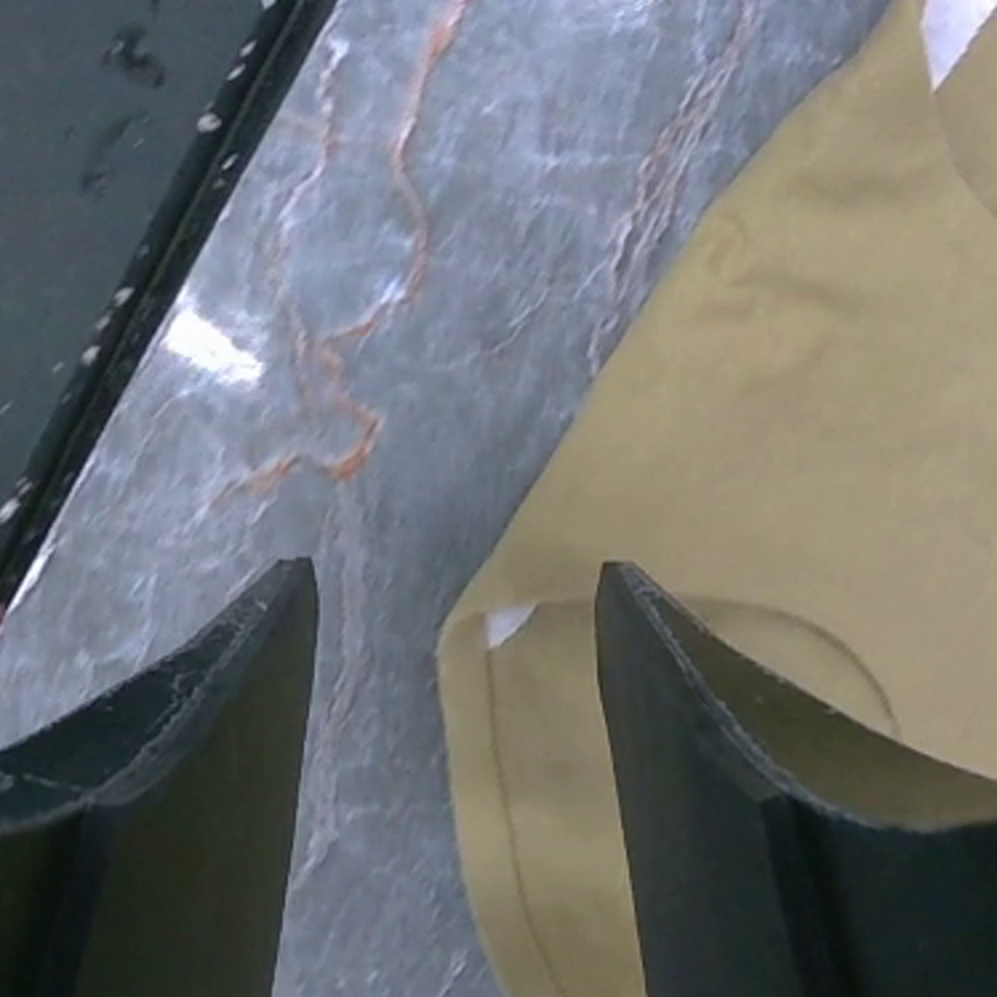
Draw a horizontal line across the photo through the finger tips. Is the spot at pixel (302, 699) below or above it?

below

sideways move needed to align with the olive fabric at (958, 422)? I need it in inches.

right: 3.6 inches

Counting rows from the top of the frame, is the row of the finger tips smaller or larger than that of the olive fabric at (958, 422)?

larger

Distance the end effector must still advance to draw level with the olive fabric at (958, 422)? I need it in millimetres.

45 millimetres

